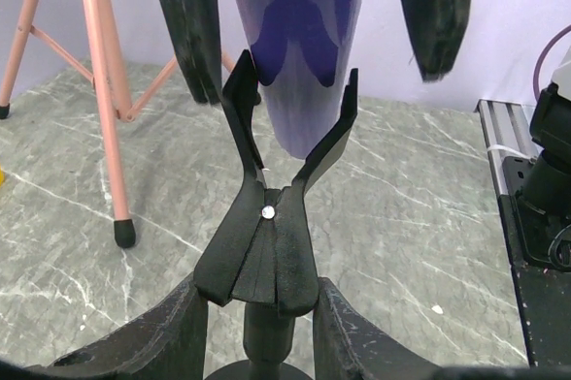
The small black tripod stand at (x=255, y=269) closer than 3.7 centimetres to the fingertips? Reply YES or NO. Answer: YES
